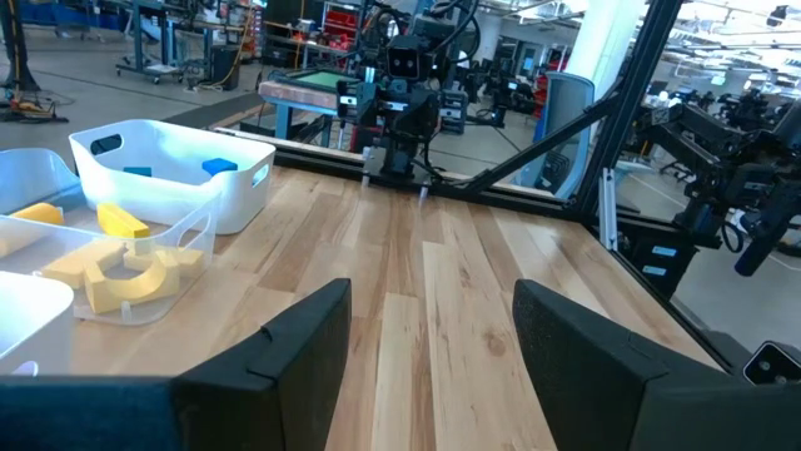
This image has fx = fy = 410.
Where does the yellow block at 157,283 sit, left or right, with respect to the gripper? left
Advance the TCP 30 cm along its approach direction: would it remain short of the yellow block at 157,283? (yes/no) no
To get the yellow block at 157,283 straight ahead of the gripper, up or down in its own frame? down
